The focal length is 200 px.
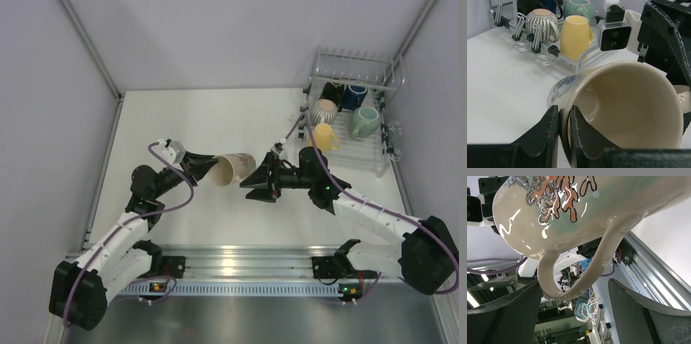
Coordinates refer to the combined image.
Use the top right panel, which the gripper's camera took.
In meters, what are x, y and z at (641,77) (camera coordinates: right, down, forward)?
(0.049, -0.005, 0.160)

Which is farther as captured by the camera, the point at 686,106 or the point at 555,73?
the point at 555,73

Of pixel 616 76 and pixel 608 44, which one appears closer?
pixel 616 76

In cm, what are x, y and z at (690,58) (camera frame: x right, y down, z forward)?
(10.2, -2.4, 19.3)

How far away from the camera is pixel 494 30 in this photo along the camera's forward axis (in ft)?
2.30

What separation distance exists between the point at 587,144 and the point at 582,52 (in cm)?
43.9

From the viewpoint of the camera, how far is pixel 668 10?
0.21 meters

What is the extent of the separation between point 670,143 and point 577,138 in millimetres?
103

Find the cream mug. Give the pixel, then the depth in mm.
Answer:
(632, 105), 188 mm

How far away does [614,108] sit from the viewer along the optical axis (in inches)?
7.99

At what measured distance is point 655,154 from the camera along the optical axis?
0.111 feet

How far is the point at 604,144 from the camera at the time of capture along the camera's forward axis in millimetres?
79

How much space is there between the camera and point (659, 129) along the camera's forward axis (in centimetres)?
16.7

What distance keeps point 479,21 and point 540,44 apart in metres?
0.27

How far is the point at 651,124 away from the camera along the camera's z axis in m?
0.17

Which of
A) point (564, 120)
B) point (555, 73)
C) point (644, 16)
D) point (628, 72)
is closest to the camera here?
point (564, 120)

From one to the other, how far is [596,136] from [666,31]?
166mm

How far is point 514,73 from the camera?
1.792ft
